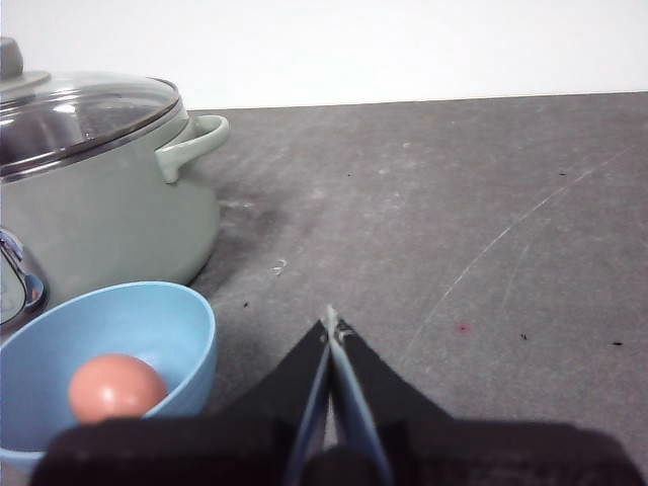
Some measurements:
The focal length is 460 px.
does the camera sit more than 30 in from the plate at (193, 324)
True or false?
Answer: false
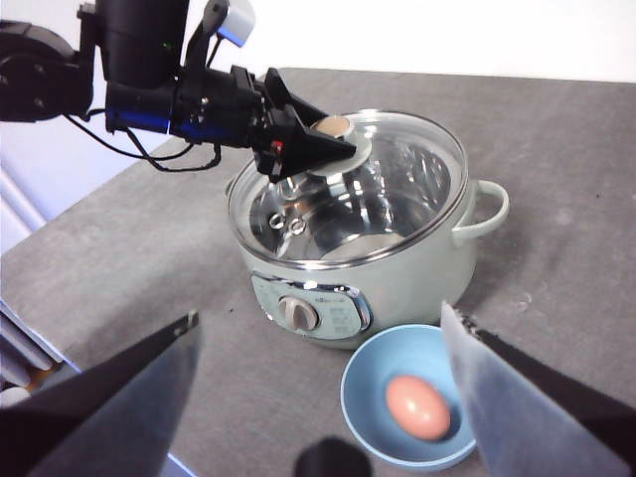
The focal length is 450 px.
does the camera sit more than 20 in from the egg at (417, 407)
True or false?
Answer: false
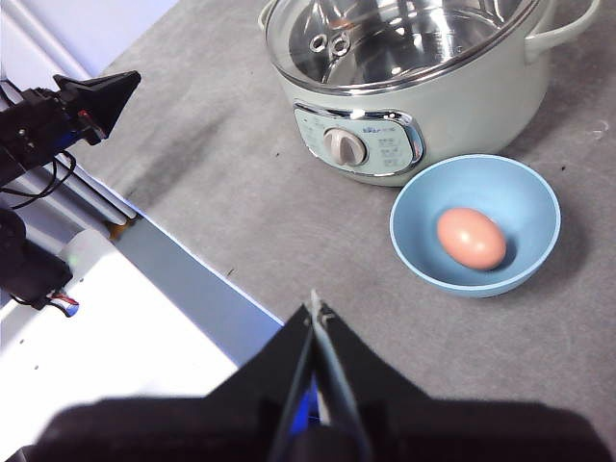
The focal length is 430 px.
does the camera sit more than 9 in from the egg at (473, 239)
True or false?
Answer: true
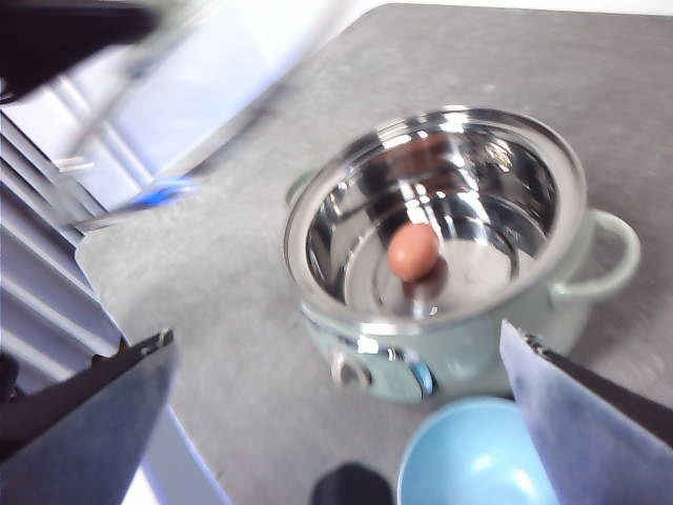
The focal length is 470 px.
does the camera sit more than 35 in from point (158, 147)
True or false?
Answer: true
